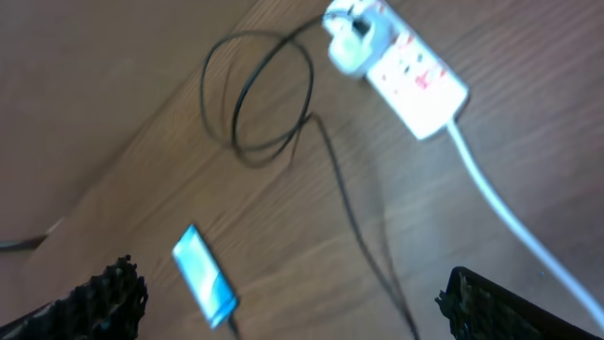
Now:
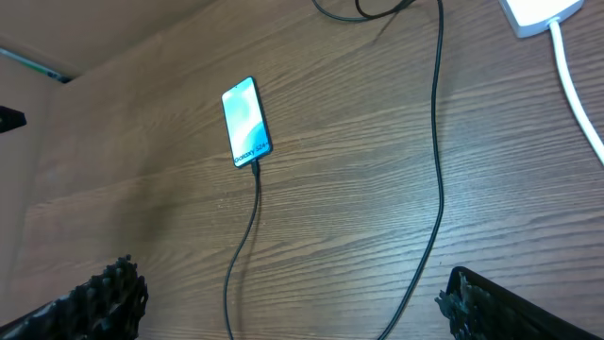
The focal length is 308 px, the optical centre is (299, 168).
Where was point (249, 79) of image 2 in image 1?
[192, 228]
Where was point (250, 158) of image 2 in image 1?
[222, 316]
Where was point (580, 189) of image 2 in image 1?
[545, 301]
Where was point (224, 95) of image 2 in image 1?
[174, 250]
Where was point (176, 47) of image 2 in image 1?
[113, 202]
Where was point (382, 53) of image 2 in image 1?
[302, 178]
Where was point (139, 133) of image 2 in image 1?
hidden
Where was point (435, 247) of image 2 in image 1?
out of view
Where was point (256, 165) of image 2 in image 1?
[231, 322]
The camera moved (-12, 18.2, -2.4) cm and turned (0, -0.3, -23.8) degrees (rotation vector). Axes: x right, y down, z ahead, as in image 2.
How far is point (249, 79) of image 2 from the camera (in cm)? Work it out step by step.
Match in image 1: (192, 228)
Lens distortion: small
Corrected for the turn = (192, 228) rotated by (0, 0.3, 23.8) degrees = (179, 180)
Shift in y = 180 − 79 = 101 px
Pixels from centre = 180 − 168 = 12 px
Depth = (focal length × move down − pixels from centre × move ahead) / shift = (308 × 18.2 − 12 × (-2.4)) / 101 = (5605.6 − (-28.8)) / 101 = 5634.4 / 101 = 55.8 cm
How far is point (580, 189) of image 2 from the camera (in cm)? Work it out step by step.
Match in image 1: (545, 301)
Lens distortion: small
Corrected for the turn = (545, 301) rotated by (0, 0.3, 23.8) degrees = (473, 390)
Shift in y = 390 − 189 = 201 px
Pixels from centre = 390 − 168 = 222 px
Depth = (focal length × move down − pixels from centre × move ahead) / shift = (308 × 18.2 − 222 × (-2.4)) / 201 = (5605.6 − (-532.8)) / 201 = 6138.4 / 201 = 30.5 cm
